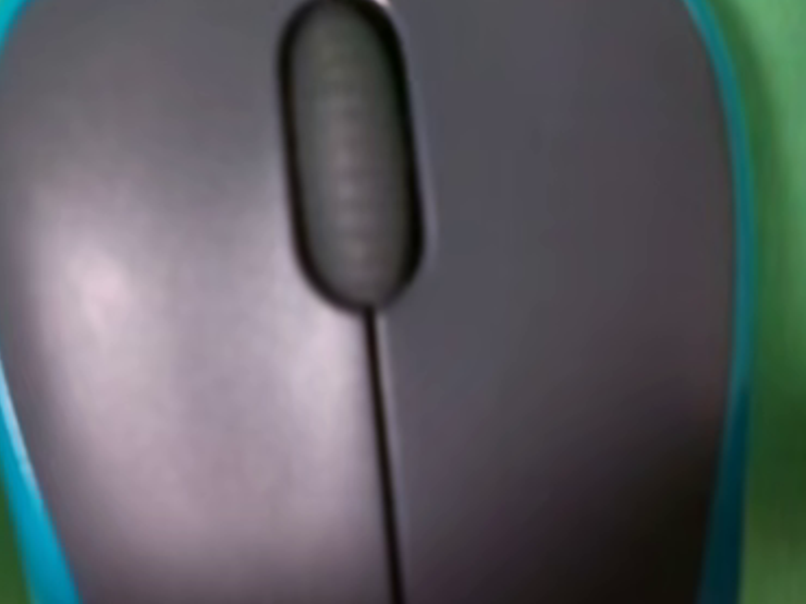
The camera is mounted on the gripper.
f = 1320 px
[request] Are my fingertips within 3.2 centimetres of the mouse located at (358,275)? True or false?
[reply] False
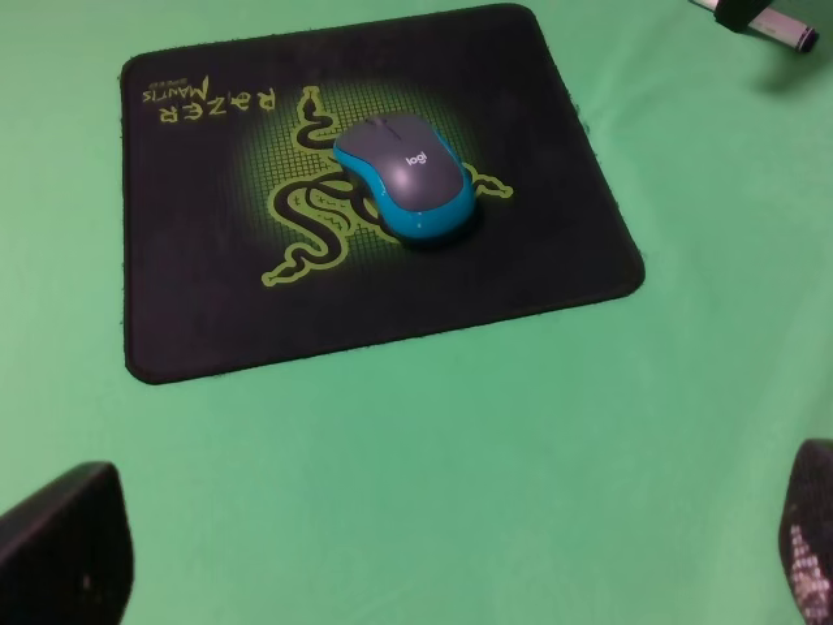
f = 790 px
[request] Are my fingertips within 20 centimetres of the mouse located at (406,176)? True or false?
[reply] False
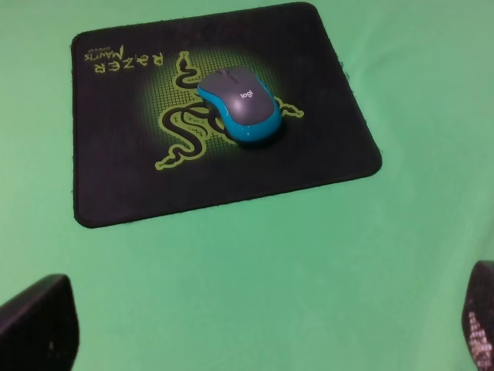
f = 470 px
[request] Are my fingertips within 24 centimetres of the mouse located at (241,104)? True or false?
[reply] False
